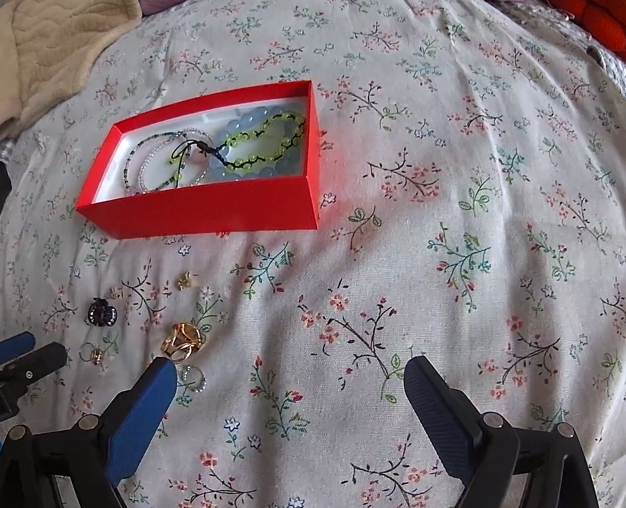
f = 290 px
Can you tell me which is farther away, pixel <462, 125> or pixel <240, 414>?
Farther: pixel <462, 125>
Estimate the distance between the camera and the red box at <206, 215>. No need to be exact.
The depth is 18 centimeters.
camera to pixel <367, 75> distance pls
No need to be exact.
24 centimeters or so.
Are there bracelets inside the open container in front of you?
Yes, several bracelets
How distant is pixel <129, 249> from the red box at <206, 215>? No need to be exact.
Estimated: 9 centimeters.
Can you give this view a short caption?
Sorting jewelry on a bed
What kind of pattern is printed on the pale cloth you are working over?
Small floral sprigs
